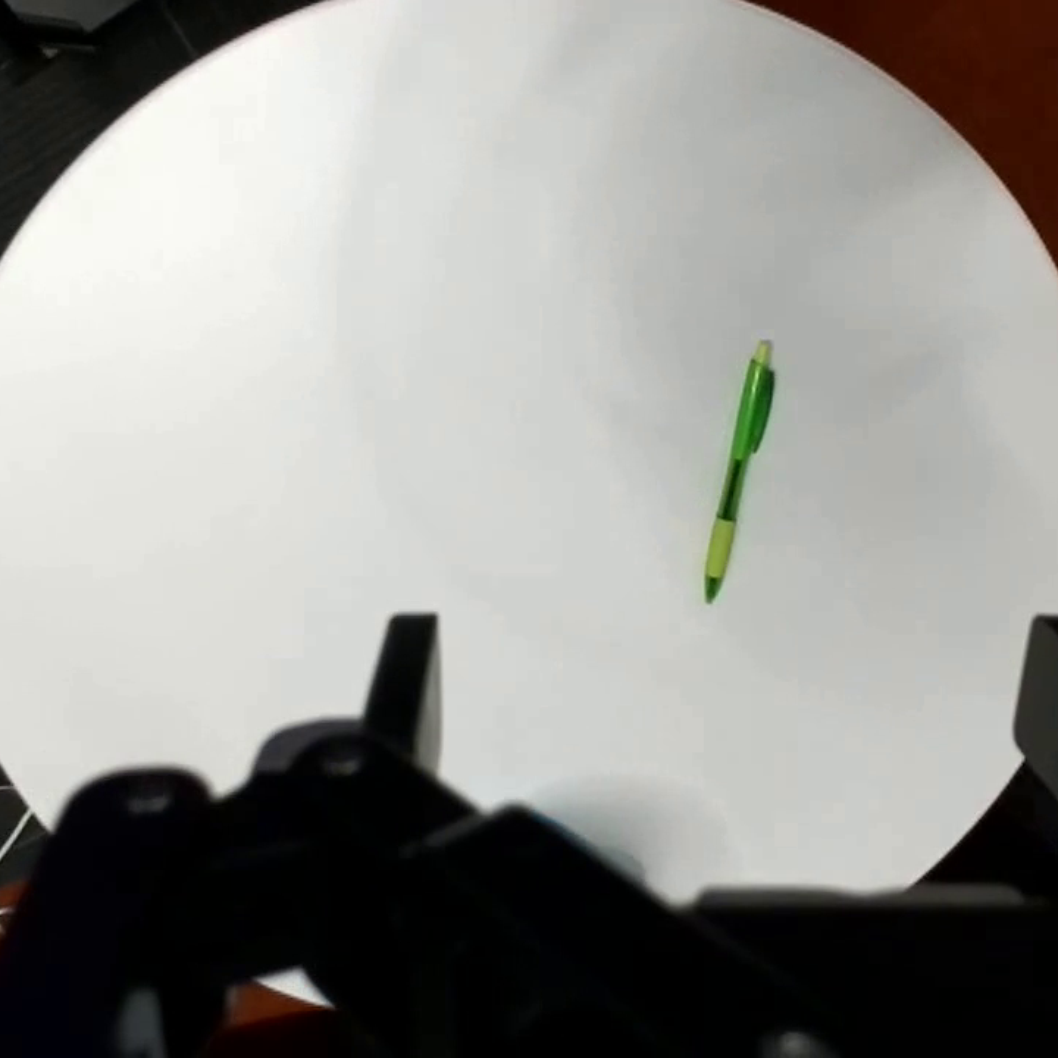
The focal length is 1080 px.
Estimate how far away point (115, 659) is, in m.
0.558
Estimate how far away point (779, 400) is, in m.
0.520
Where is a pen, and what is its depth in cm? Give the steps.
Location: (736, 478)
Endpoints: (713, 600), (768, 342)
Size in the image = sqrt((768 - 713)^2 + (600 - 342)^2) = 264 px
Real size: about 13.6 cm
Depth = focal length * real size / size in the image = 1080 * 13.6 / 264 = 55.6 cm
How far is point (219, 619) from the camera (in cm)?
55.2
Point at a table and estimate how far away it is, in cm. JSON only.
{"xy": [237, 369], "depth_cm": 50.1}
